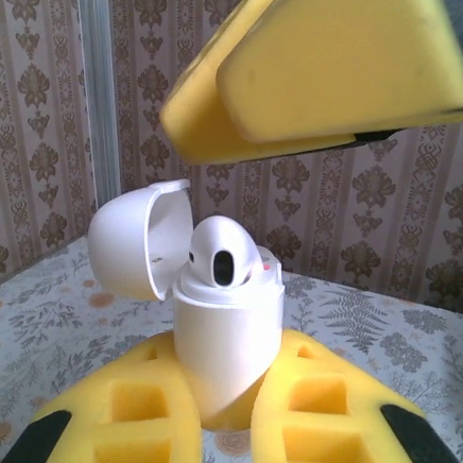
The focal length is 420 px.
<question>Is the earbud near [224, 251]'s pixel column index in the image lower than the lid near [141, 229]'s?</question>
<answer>no</answer>
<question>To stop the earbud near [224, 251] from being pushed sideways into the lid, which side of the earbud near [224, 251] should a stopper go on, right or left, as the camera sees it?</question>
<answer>left</answer>
